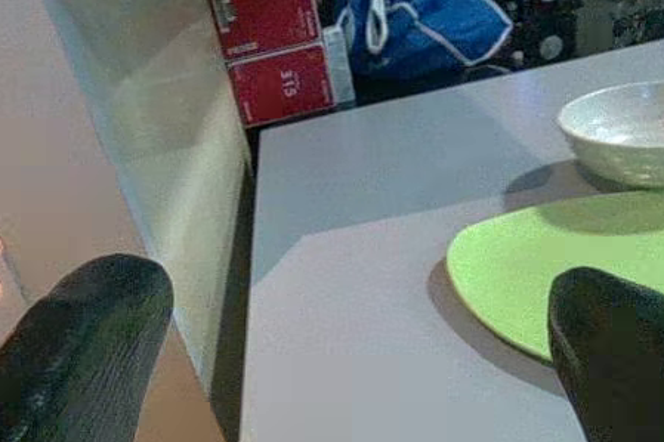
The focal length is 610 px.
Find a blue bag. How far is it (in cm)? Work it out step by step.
Position in the image: (414, 21)
Edge pixels: (336, 2), (494, 2)
Size in pixels = 494 - 336 = 158 px
Real size ≈ 25.9 cm
Depth = focal length · real size / size in pixels = 610 · 25.9 / 158 = 100.0 cm
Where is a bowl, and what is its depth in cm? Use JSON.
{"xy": [654, 133], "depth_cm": 53.5}
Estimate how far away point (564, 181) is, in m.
0.547
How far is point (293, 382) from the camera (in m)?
0.391
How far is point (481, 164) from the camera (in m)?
0.618
